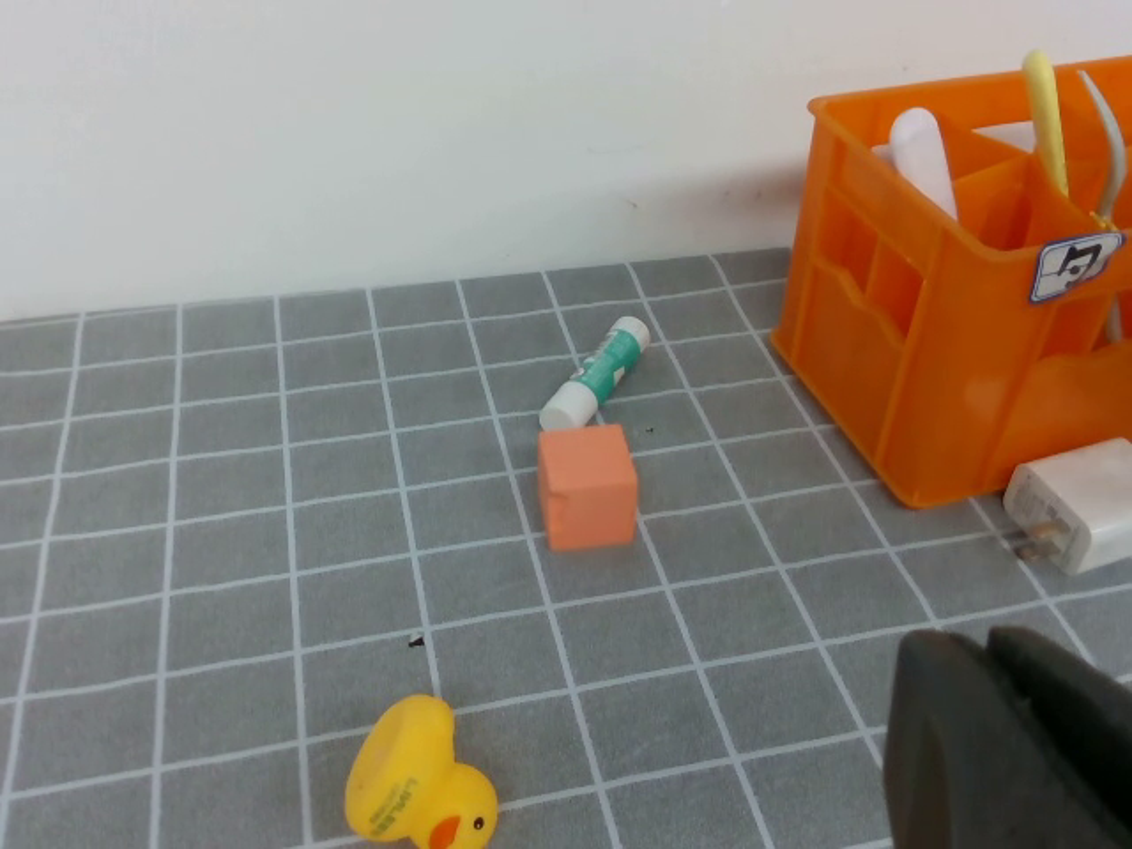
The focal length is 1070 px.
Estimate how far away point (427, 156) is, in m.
0.59
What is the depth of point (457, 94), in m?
0.57
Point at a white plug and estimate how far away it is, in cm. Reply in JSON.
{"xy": [1079, 513], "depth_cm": 44.8}
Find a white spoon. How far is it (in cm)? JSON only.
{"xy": [920, 158], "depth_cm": 43.8}
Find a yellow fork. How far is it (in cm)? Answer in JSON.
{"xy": [1044, 107], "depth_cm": 44.4}
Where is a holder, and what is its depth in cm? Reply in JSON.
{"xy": [920, 354], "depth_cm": 44.5}
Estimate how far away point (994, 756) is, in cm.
8.3
